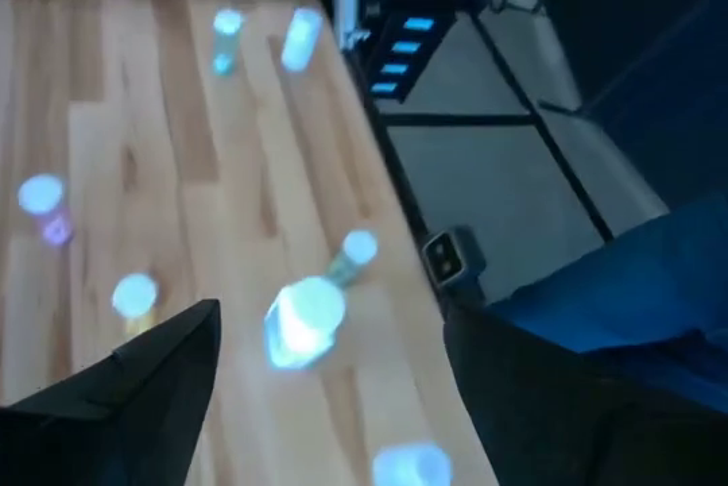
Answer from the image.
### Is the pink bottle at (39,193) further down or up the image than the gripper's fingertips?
In the image, the pink bottle at (39,193) appears further up.

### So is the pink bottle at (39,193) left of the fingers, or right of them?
I'm going with left.

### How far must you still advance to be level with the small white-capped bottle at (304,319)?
15.6 cm.

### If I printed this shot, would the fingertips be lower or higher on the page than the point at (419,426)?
In the shot, the fingertips appear higher than the point at (419,426).

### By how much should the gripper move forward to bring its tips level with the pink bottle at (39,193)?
Close to 20.1 cm.

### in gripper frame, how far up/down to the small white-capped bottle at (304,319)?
It's 8.7 cm down.

